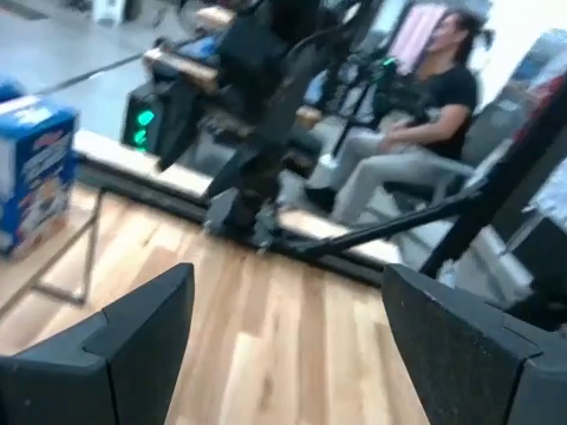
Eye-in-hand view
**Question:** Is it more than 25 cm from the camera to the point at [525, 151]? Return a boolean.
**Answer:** true

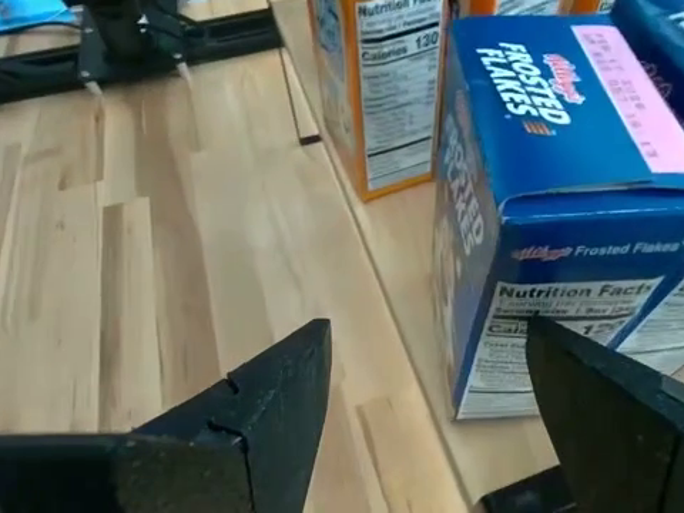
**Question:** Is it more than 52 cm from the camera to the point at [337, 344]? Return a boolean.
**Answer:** false

